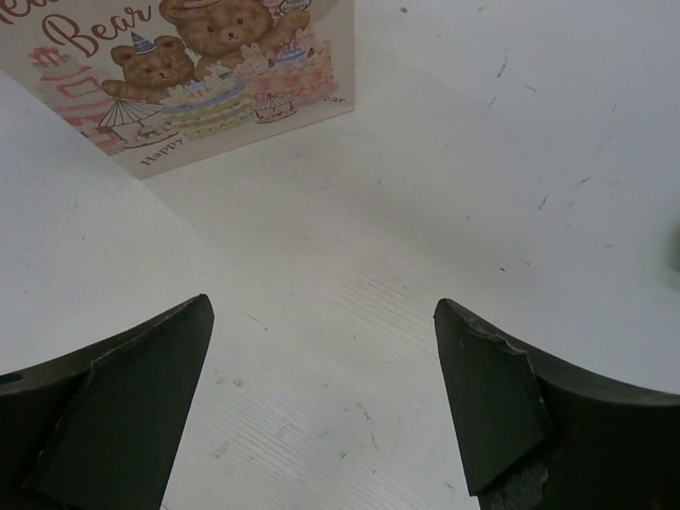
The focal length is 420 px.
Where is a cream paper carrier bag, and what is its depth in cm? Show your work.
Position in the image: (171, 84)
Opposite edges: (27, 89), (354, 89)
Apparent size = 354 − 27 = 327 px
Real size ≈ 23.0 cm
Depth = focal length × real size ÷ apparent size = 420 × 23.0 ÷ 327 = 29.5 cm
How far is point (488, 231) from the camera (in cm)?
34.9
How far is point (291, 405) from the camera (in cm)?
32.5
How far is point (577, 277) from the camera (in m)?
0.337
